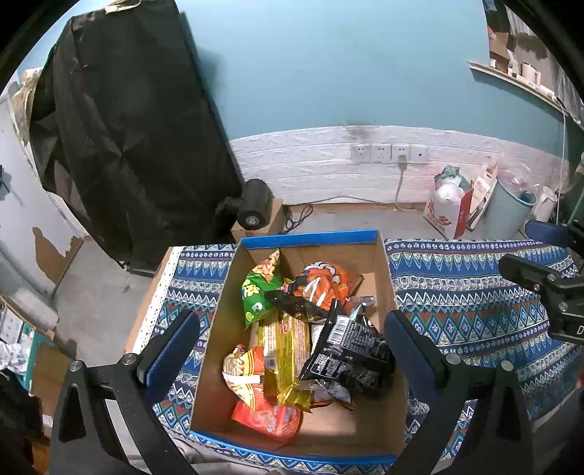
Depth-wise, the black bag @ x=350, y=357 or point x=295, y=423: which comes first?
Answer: The black bag @ x=350, y=357
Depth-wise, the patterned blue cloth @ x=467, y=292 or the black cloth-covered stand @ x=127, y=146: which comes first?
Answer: The patterned blue cloth
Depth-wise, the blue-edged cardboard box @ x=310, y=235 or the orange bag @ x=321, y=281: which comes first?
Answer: The orange bag
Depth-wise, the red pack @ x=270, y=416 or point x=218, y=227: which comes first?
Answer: The red pack @ x=270, y=416
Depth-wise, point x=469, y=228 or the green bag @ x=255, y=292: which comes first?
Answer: The green bag @ x=255, y=292
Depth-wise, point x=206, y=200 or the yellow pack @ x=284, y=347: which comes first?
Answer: The yellow pack @ x=284, y=347
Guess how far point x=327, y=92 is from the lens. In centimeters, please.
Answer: 66.6 centimetres
